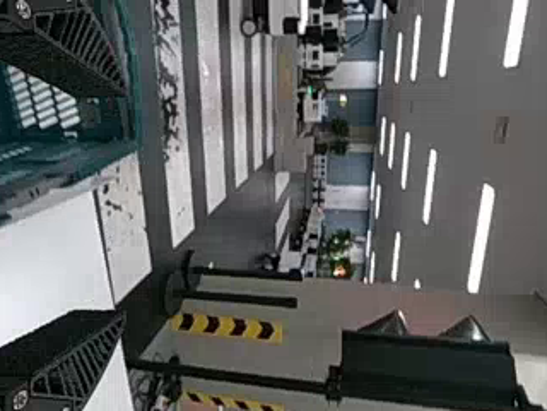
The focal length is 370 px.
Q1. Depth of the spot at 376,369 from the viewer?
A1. about 1.66 m

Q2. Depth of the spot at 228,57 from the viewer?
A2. about 3.65 m

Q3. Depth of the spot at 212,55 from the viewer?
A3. about 3.21 m

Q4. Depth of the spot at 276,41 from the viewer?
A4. about 6.17 m

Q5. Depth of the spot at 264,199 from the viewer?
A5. about 5.87 m

